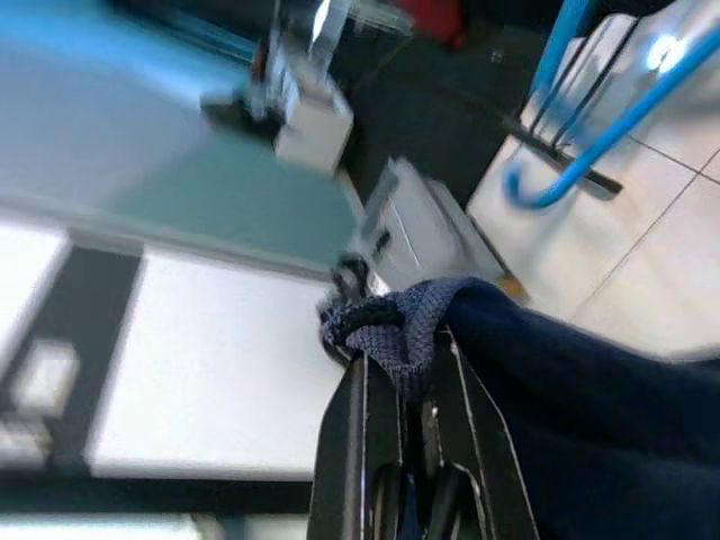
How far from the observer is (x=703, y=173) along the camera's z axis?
2.849 feet

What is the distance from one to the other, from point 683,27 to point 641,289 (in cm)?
58.9

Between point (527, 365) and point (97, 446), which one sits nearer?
point (527, 365)

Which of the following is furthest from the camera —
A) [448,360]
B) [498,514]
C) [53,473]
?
[53,473]

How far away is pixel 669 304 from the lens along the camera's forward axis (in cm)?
86.0

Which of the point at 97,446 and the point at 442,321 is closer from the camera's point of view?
the point at 442,321

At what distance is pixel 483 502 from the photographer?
0.199 feet

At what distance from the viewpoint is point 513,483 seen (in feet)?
0.208

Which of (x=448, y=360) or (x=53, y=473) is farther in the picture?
(x=53, y=473)

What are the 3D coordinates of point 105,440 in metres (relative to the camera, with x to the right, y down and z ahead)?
(-0.502, 0.334, 0.874)

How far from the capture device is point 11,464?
2.588 ft

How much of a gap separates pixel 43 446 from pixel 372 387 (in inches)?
39.72

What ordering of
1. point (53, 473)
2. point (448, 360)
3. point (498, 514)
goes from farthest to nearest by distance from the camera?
point (53, 473) → point (448, 360) → point (498, 514)

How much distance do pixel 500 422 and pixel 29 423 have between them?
1055 mm

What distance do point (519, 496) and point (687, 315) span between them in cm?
96.7

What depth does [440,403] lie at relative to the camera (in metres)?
0.074

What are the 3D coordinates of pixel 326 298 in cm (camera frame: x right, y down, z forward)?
(-11.9, 9.7, 147.5)

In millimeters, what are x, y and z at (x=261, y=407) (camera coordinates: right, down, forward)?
(-235, 321, 1044)

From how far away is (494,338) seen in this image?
0.308ft

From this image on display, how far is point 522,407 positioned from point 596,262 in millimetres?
1035

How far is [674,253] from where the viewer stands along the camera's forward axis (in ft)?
2.877

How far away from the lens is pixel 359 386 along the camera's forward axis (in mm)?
78

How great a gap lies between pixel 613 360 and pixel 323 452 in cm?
7.3
